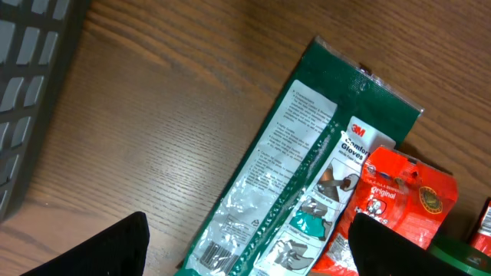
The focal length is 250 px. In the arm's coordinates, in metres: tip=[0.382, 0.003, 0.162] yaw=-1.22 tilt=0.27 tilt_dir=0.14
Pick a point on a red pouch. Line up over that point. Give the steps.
Red pouch: pixel (404, 195)
Where the gripper would land: (234, 139)
Offset right in the picture ≈ 0.171 m
Offset up in the picture ≈ -0.051 m
Picture right, in the arm's axes = (cos(yaw), sin(yaw)) = (cos(-1.22), sin(-1.22)) = (0.344, -0.939)
Picture up, in the arm's axes = (-sin(yaw), cos(yaw)) = (0.939, 0.344)
Move = offset right × picture right + offset up × picture up = 0.171 × (0.344, -0.939) + (-0.051) × (0.939, 0.344) = (0.011, -0.178) m
New position = tip + move = (0.382, 0.003) + (0.011, -0.178) = (0.393, -0.175) m
Distance to move = √(0.011² + (-0.178)²) = 0.178 m
Lined up to begin with (within 0.02 m)? 0.178 ≥ 0.02, so no
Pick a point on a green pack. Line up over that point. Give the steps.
Green pack: pixel (338, 115)
Where the gripper would land: (234, 139)
Offset right in the picture ≈ 0.106 m
Offset up in the picture ≈ 0.027 m
Picture right, in the arm's axes = (cos(yaw), sin(yaw)) = (cos(-1.22), sin(-1.22)) = (0.344, -0.939)
Picture up, in the arm's axes = (-sin(yaw), cos(yaw)) = (0.939, 0.344)
Move = offset right × picture right + offset up × picture up = 0.106 × (0.344, -0.939) + 0.027 × (0.939, 0.344) = (0.062, -0.090) m
New position = tip + move = (0.382, 0.003) + (0.062, -0.090) = (0.444, -0.087) m
Distance to move = √(0.062² + (-0.090)²) = 0.109 m
Lined up to begin with (within 0.02 m)? 0.109 ≥ 0.02, so no
